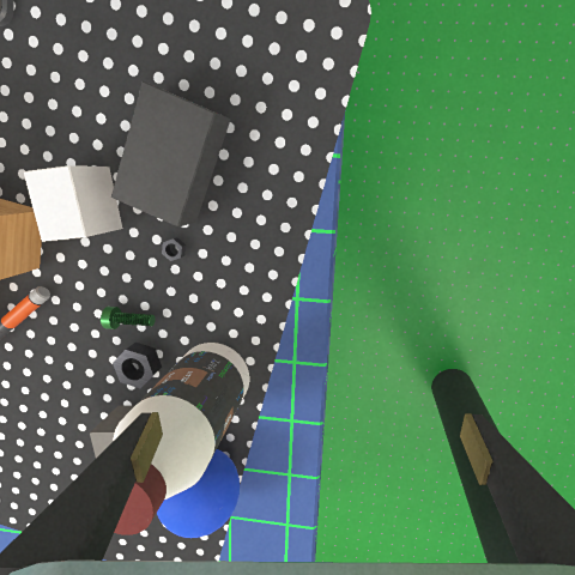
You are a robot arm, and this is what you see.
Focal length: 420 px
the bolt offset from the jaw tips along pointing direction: 13.9cm
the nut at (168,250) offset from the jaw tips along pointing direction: 15.2cm
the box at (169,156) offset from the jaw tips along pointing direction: 13.8cm
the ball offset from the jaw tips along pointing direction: 7.1cm
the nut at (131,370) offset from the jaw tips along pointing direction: 13.5cm
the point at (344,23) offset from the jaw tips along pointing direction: 17.1cm
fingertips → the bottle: 9.6cm
